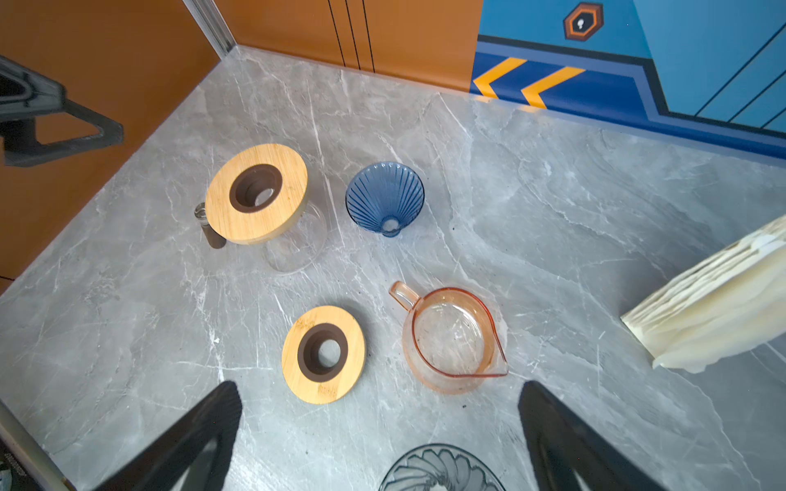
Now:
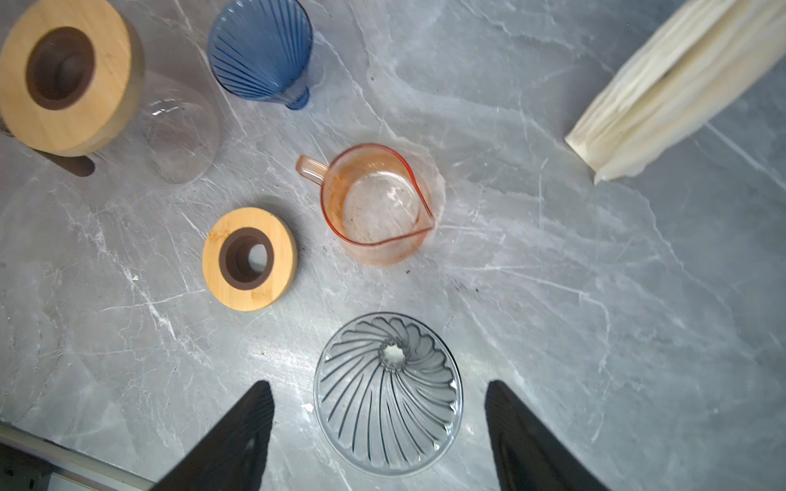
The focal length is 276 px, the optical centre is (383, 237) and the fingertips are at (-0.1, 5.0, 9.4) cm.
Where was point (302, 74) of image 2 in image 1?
[411, 221]
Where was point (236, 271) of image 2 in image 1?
[309, 360]
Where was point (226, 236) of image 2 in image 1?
[310, 326]
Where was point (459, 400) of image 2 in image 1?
out of view
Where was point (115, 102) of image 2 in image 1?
[285, 218]
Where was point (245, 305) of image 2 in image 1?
[310, 396]
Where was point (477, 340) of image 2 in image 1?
out of view
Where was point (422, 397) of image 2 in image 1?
out of view
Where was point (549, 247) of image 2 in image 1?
[609, 421]
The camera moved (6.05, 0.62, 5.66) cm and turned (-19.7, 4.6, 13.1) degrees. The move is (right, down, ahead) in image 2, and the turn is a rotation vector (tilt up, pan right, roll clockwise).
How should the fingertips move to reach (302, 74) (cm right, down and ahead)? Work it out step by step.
In image 1: (411, 221)
Lens distortion: small
Corrected for the turn = (411, 221) rotated by (19.7, -4.6, -13.1) degrees = (374, 117)
Parallax in x = 374 - 302 = 72 px
Pixels from centre = 374 - 383 = -9 px
Depth = (focal length * move right - pixels from centre * move ahead) / parallax = (276 * 6.05 - (-9) * 5.66) / 72 = (1669.8 - (-50.94)) / 72 = 1720.74 / 72 = 23.9 cm
Right of the camera ~ -7.0 cm
Down from the camera ~ -13.2 cm
From the fingertips = (right, down, depth) - fingertips = (-7.0, -13.2, 23.9) - (-0.1, 5.0, 9.4) = (-6.9, -18.2, 14.5) cm
Between the fingers? no
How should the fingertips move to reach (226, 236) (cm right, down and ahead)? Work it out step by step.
In image 1: (310, 326)
Lens distortion: small
Corrected for the turn = (310, 326) rotated by (19.7, -4.6, -13.1) degrees = (302, 246)
Parallax in x = 302 - 226 = 76 px
Pixels from centre = 302 - 383 = -81 px
Depth = (focal length * move right - pixels from centre * move ahead) / parallax = (276 * 6.05 - (-81) * 5.66) / 76 = (1669.8 - (-458.46)) / 76 = 2128.26 / 76 = 28.0 cm
Right of the camera = (x - centre x) * depth / focal length = (226 - 383) * 28.0 / 276 = -15.9 cm
Down from the camera = (y - centre y) * depth / focal length = (236 - 237) * 28.0 / 276 = -0.1 cm
From the fingertips = (right, down, depth) - fingertips = (-15.9, -0.1, 28.0) - (-0.1, 5.0, 9.4) = (-15.8, -5.1, 18.6) cm
Between the fingers? no
